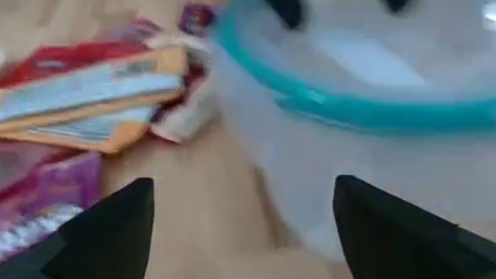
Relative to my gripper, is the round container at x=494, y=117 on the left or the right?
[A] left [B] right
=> [B] right
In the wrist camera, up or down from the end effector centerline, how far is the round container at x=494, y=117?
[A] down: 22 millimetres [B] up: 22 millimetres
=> [B] up: 22 millimetres
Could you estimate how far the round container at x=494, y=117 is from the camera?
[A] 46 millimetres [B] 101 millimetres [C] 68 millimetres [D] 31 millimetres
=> [B] 101 millimetres
